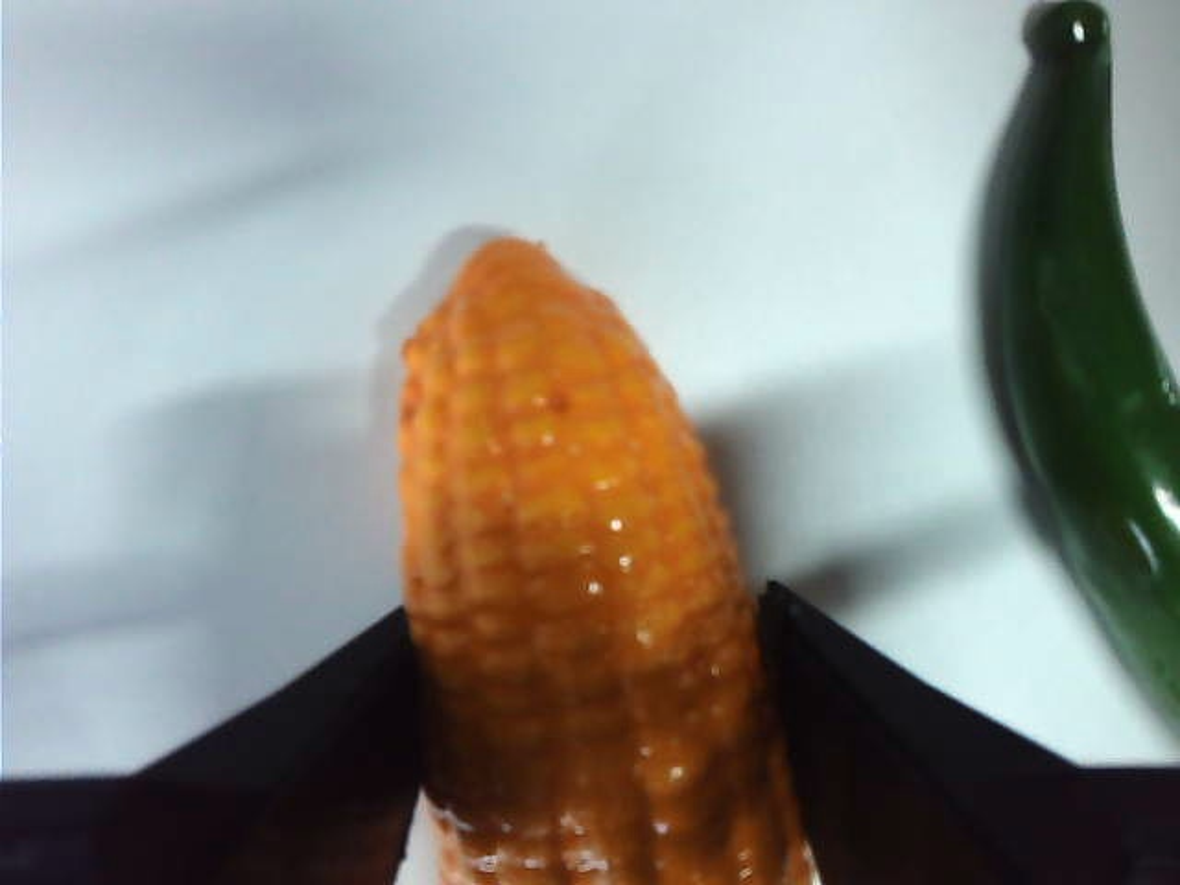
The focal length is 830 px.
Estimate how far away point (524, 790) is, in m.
0.098
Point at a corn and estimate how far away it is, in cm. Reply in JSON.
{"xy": [603, 742], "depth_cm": 9.6}
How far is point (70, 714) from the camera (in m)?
0.140
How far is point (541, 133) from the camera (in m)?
0.140
